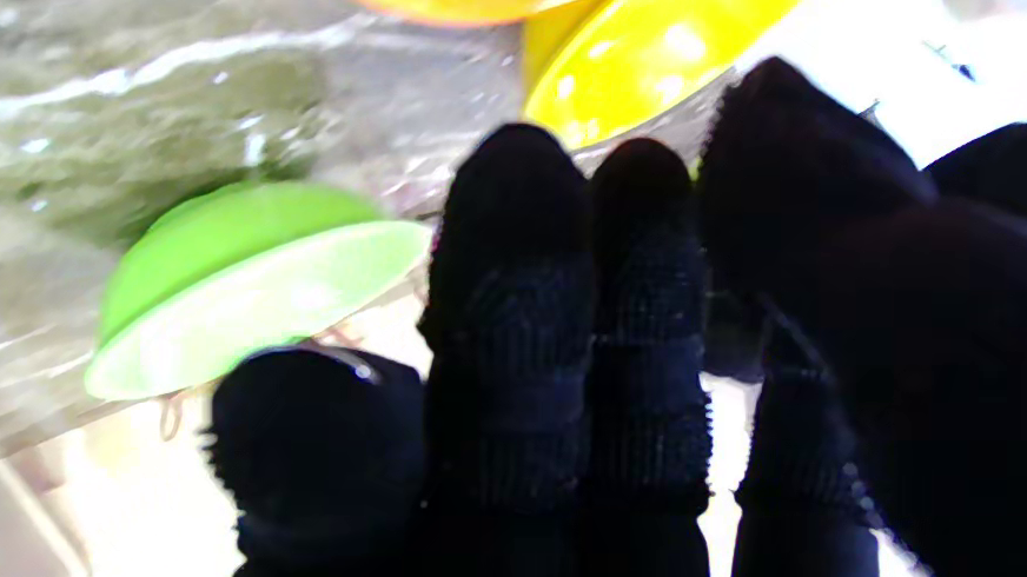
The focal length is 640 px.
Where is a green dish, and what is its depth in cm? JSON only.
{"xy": [265, 258], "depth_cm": 22.9}
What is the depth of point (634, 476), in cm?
10.1
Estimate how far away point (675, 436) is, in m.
0.102
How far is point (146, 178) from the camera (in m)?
0.229
